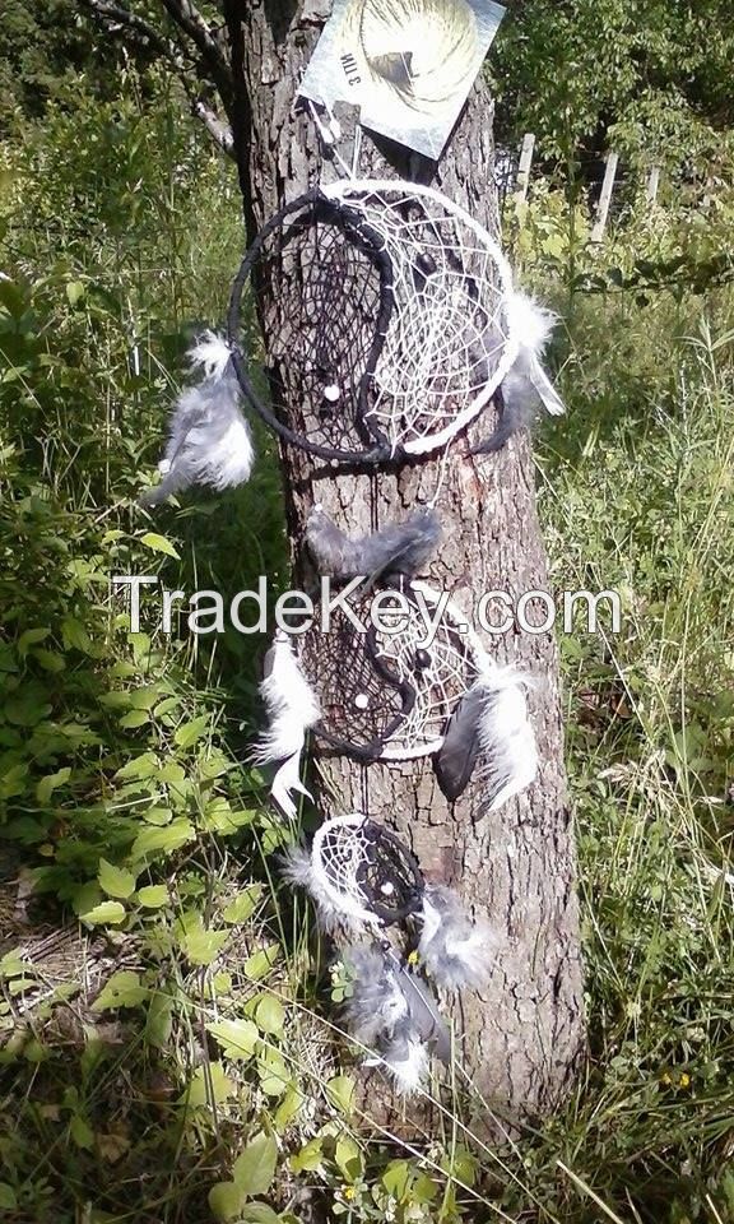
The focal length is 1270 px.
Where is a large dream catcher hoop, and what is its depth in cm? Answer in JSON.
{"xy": [362, 339], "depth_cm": 83.7}
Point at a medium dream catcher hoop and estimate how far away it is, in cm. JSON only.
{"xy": [395, 677], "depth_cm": 90.9}
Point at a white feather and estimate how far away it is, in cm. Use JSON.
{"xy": [286, 722], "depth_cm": 92.9}
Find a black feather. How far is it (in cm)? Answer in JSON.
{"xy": [460, 745], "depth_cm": 90.4}
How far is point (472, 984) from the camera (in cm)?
96.7
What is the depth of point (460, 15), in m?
0.770
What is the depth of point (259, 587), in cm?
125.1
